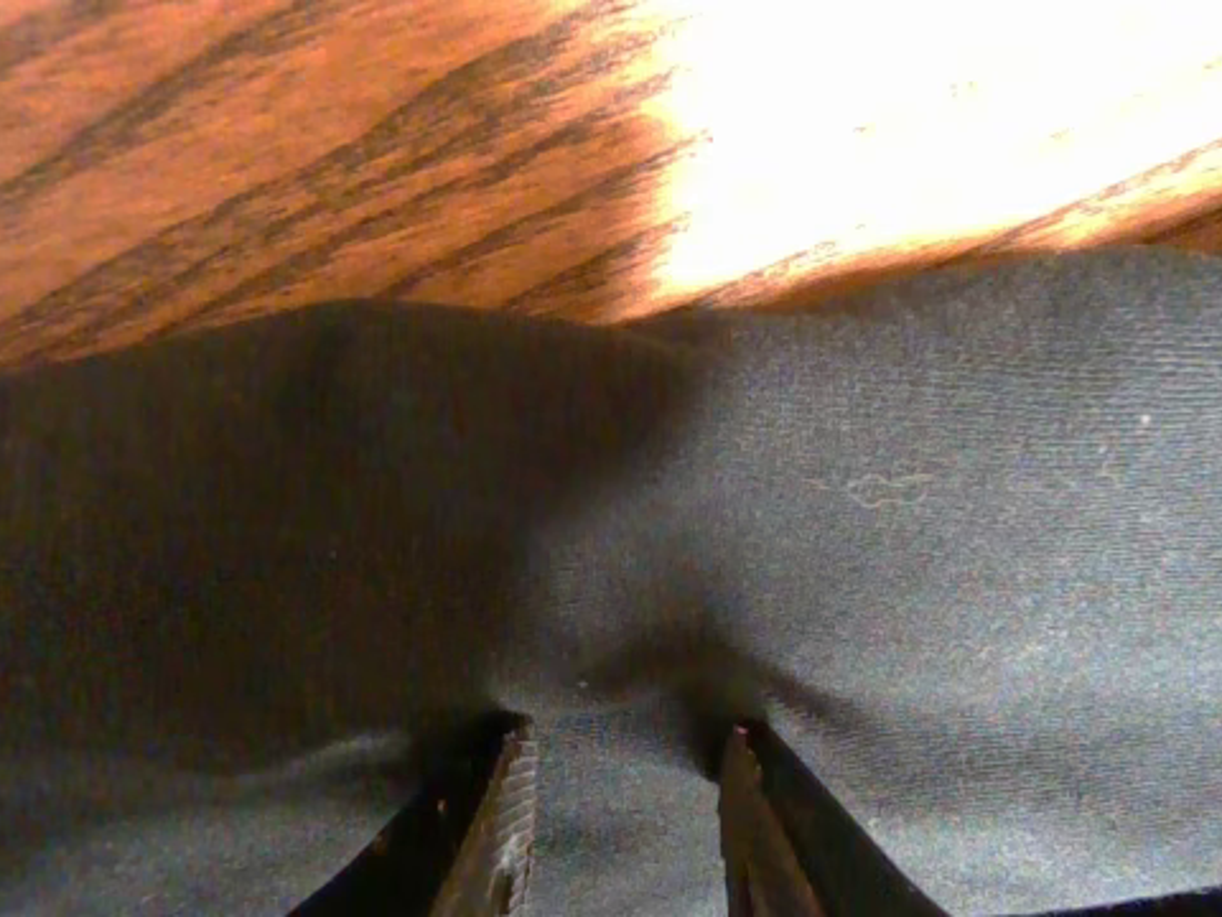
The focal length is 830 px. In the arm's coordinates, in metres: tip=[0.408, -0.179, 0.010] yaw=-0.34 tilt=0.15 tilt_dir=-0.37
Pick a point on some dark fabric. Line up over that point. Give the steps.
Dark fabric: at (1001, 520)
Where the gripper would land: (623, 743)
Error right in the picture ≈ 0.041 m
Error up in the picture ≈ 0.028 m
Picture right, in the arm's axes = (cos(yaw), sin(yaw)) = (cos(-0.34), sin(-0.34)) = (0.943, -0.333)
Picture up, in the arm's axes = (-sin(yaw), cos(yaw)) = (0.333, 0.943)
Move = error right × picture right + error up × picture up = 0.041 × (0.943, -0.333) + 0.028 × (0.333, 0.943) = (0.048, 0.013) m
New position = tip + move = (0.408, -0.179) + (0.048, 0.013) = (0.456, -0.166) m
Length of the move = √(0.048² + 0.013²) = 0.050 m
Already lined up (within 0.02 m)? 0.050 ≥ 0.02, so no
